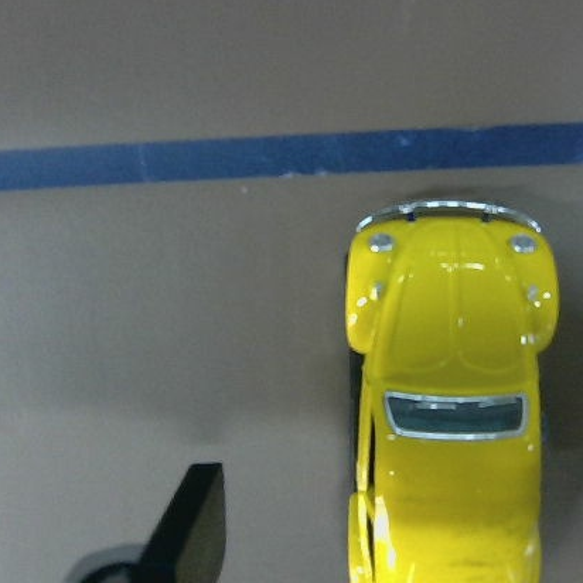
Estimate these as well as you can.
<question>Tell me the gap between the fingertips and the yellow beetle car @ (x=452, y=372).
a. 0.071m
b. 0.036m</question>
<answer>b</answer>
